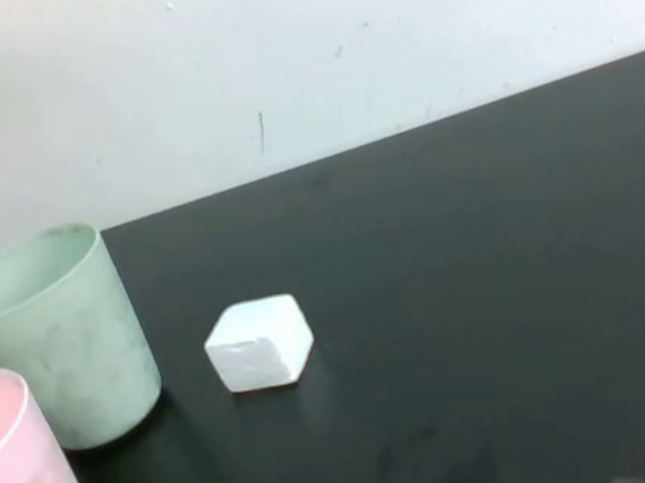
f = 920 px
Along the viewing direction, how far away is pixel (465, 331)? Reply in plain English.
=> Pixel (465, 331) sits 0.374 m from the camera.
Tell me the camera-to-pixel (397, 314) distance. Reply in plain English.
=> From the viewpoint of this photo, pixel (397, 314) is 0.402 m away.
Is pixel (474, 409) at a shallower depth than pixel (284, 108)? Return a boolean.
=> true
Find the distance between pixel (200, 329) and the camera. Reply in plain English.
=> Pixel (200, 329) lies at roughly 0.462 m from the camera.
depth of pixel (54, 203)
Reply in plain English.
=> Pixel (54, 203) lies at roughly 0.677 m from the camera.
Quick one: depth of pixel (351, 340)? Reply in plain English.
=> The camera sees pixel (351, 340) at a depth of 0.399 m.
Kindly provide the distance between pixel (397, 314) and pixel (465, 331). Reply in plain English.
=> The vector from pixel (397, 314) to pixel (465, 331) has a length of 0.038 m.
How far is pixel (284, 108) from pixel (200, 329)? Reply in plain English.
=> Taking depth into account, pixel (284, 108) and pixel (200, 329) are 0.203 m apart.
